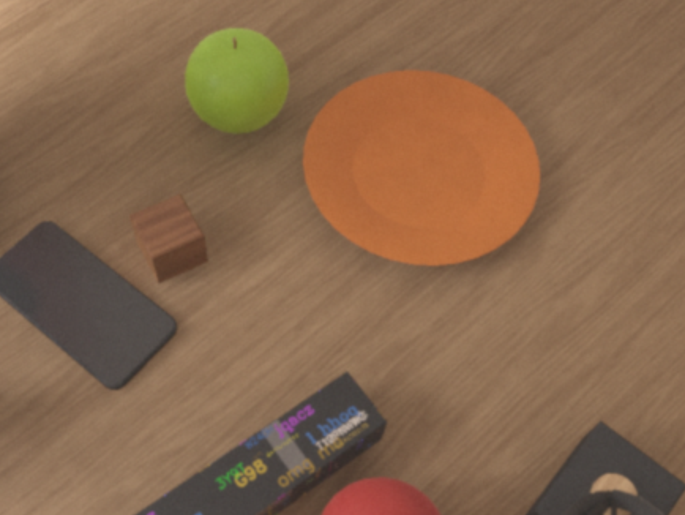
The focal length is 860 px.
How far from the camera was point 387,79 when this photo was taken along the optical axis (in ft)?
2.434

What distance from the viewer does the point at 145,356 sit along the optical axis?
61.1cm

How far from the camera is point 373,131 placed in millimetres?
728

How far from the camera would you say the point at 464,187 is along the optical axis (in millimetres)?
707

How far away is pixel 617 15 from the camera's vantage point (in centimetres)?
81.8

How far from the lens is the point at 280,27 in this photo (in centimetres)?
78.4

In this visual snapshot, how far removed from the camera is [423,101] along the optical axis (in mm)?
741

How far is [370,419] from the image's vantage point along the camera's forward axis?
0.566 m

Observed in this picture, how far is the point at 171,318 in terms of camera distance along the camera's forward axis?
62.7cm

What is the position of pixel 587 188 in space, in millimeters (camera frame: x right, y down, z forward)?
(201, -56, 720)

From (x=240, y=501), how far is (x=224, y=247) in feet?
0.699

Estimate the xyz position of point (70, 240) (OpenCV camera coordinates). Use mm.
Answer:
(-211, -13, 653)

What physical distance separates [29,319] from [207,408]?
14.9cm

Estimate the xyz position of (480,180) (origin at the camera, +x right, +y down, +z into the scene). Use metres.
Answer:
(0.112, -0.062, 0.711)
